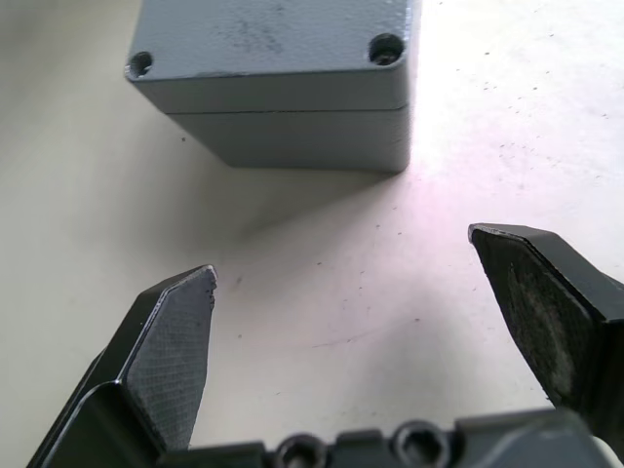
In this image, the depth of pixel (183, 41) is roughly 9.9 centimetres.
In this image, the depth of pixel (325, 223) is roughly 14.1 centimetres.
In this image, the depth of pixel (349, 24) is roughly 8.7 centimetres.
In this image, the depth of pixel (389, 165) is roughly 13.3 centimetres.
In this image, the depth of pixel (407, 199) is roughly 13.6 centimetres.
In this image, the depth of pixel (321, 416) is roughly 12.3 centimetres.
